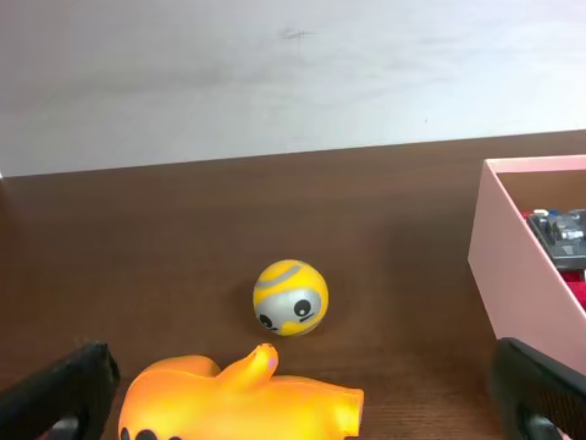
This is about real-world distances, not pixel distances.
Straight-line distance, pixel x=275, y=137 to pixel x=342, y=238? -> 25.0 cm
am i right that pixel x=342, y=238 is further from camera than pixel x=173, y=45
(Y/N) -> N
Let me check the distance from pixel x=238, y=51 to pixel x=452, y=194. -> 33.8 cm
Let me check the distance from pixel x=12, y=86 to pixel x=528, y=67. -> 73.3 cm
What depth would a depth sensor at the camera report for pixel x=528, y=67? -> 52.4 cm
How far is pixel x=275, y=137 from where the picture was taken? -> 60.4 cm
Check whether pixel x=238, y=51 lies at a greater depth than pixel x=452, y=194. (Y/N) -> Y
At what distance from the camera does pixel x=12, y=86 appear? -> 58.9 cm
